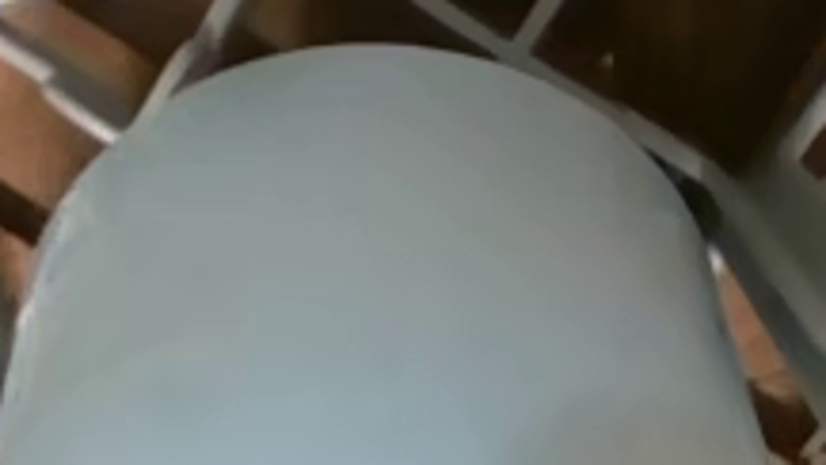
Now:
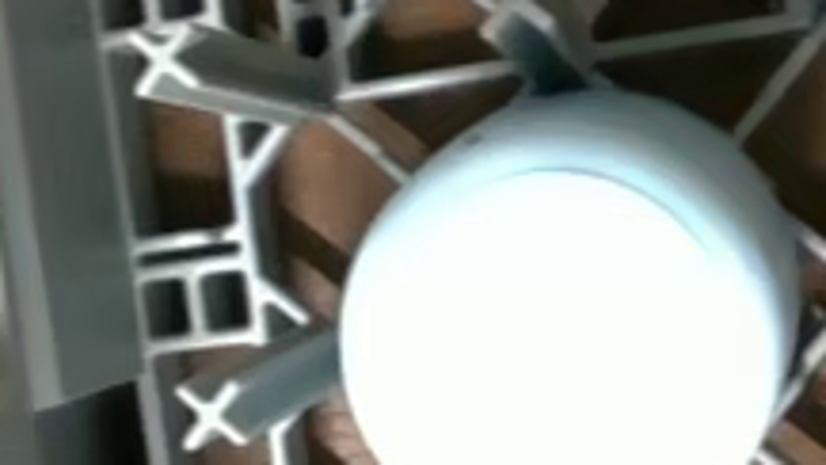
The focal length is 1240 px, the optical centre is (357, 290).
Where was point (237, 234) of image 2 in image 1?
out of view
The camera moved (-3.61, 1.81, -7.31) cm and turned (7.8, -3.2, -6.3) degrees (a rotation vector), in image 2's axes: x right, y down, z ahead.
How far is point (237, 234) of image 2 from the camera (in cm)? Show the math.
In image 1: out of view, so can't triangulate
Estimated depth ~ 26.3 cm
